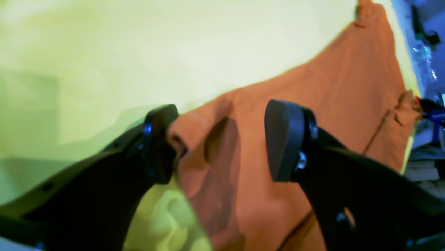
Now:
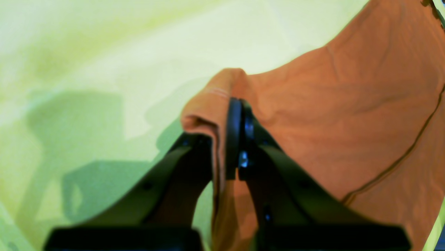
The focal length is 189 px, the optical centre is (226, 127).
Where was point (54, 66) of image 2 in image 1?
out of view
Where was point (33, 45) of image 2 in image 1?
out of view
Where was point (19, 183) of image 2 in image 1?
out of view
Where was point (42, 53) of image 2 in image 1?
out of view
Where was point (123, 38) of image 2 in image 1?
out of view
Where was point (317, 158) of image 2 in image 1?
hidden
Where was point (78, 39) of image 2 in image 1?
out of view
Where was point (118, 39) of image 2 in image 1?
out of view
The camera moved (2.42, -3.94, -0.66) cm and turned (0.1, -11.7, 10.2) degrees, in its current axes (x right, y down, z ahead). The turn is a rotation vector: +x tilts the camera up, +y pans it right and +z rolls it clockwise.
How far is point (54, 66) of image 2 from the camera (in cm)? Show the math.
Match in image 1: out of view, so can't triangulate
Estimated depth ≈ 11.3 cm
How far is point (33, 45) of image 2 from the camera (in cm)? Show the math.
Match in image 1: out of view, so can't triangulate
Estimated depth ≈ 11.1 cm
